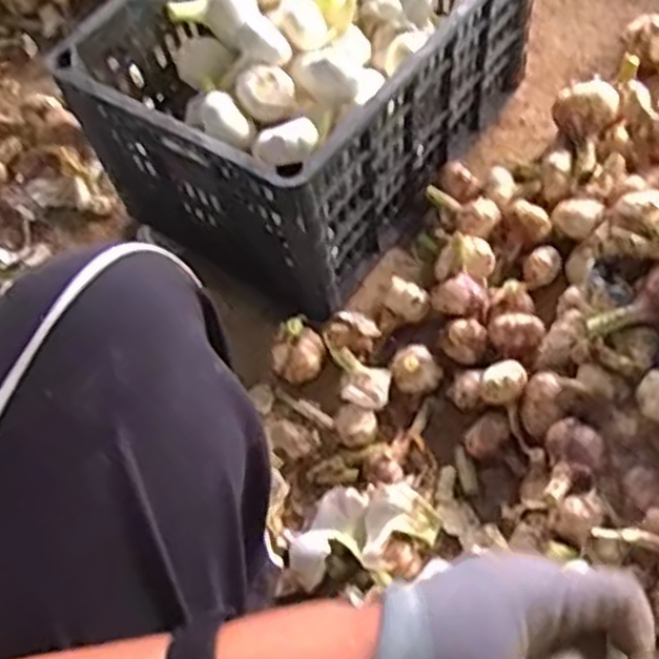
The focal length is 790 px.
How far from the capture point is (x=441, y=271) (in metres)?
0.832

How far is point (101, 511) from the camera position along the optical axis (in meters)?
0.382

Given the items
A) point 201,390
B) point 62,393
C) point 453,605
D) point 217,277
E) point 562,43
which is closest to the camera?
point 453,605

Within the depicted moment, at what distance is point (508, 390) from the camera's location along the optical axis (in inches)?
28.84

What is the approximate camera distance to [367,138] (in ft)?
2.406

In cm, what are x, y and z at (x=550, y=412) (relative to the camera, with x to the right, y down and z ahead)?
(20.7, 7.8, 72.7)

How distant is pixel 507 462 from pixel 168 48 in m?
0.568

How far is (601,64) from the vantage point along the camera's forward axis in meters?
1.012

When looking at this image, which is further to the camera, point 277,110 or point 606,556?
point 277,110

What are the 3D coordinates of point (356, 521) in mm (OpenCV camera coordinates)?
(26, 177, 730)

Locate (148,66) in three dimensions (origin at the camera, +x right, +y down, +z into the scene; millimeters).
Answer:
(-192, -282, 878)

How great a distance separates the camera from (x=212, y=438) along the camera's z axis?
1.395 feet

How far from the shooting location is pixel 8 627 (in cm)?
38.0

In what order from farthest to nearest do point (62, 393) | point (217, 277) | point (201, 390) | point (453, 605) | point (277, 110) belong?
1. point (217, 277)
2. point (277, 110)
3. point (201, 390)
4. point (62, 393)
5. point (453, 605)

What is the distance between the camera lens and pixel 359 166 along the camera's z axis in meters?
0.752

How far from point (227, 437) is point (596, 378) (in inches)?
16.55

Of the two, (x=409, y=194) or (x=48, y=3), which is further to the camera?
(x=48, y=3)

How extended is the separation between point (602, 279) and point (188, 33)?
20.67 inches

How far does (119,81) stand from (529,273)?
0.475m

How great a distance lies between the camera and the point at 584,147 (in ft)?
2.836

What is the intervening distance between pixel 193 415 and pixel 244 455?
0.040 metres

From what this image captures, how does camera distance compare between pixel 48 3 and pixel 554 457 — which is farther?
pixel 48 3

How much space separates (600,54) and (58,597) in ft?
3.159
